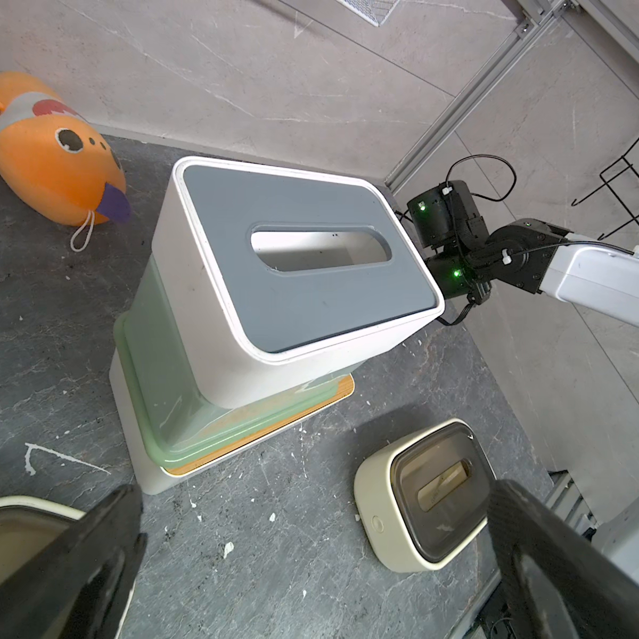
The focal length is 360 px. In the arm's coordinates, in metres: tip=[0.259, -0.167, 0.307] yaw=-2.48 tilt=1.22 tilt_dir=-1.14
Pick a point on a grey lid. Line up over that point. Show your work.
Grey lid: pixel (293, 307)
Spot straight below the gripper: (131, 582)
Offset right in the picture ≈ 0.009 m
Offset up in the picture ≈ 0.097 m
Picture right, in the arm's axes = (cos(yaw), sin(yaw)) = (cos(-2.48), sin(-2.48)) = (-0.789, -0.614)
Picture up, in the arm's axes = (-sin(yaw), cos(yaw)) = (0.614, -0.789)
Move = offset right × picture right + offset up × picture up = 0.009 × (-0.789, -0.614) + 0.097 × (0.614, -0.789) = (0.052, -0.082) m
Target = tip + move = (0.259, -0.167) + (0.052, -0.082) = (0.311, -0.249) m
Length of the move = √(0.052² + (-0.082)²) = 0.097 m
Lined up to begin with (within 0.02 m)? 0.097 ≥ 0.02, so no
